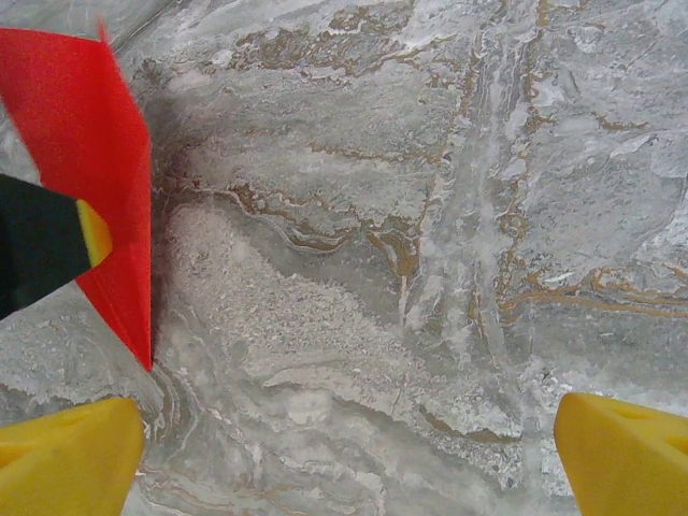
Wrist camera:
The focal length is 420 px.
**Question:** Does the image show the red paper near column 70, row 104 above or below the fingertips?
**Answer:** The red paper near column 70, row 104 appears above the fingertips in the image.

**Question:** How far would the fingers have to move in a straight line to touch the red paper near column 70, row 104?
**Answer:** Distance is 22.9 centimeters.

